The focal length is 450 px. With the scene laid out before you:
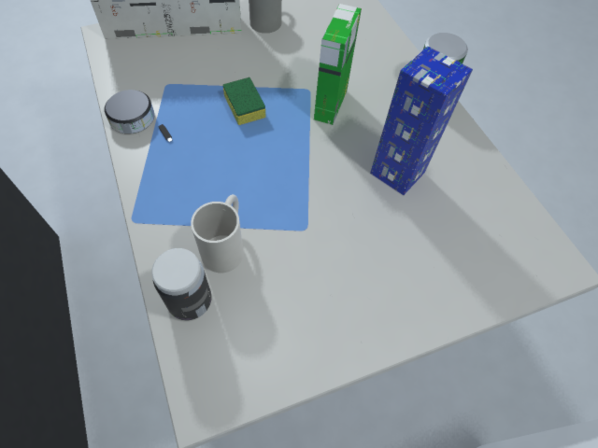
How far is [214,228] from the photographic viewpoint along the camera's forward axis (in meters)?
0.69

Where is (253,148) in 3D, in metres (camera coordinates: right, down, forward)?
(-0.082, -0.135, 0.808)

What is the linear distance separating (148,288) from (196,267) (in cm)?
14.2

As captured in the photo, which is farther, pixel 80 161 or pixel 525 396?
pixel 80 161

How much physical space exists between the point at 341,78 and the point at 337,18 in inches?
3.70

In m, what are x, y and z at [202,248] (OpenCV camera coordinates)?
(-0.136, 0.035, 0.626)

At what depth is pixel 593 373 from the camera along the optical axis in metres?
1.38

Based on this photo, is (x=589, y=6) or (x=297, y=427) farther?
(x=589, y=6)

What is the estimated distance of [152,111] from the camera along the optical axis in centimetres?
82.1

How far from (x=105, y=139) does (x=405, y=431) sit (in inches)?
58.95

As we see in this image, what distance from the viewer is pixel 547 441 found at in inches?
31.60

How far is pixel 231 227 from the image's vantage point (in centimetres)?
68.0

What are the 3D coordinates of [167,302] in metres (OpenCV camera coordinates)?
(-0.173, 0.104, 0.584)

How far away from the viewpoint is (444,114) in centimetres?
63.2

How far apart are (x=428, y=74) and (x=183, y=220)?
0.42m

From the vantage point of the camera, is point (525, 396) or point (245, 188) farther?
point (525, 396)

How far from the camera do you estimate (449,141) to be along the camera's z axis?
836mm

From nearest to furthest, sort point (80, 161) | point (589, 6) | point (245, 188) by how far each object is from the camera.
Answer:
point (245, 188) < point (80, 161) < point (589, 6)

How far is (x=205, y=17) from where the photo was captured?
3.051 ft

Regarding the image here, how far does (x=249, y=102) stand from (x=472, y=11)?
1922mm

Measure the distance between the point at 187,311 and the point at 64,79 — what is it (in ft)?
5.77

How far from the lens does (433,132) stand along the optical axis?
645 mm

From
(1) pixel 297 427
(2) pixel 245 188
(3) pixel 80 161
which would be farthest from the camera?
(3) pixel 80 161
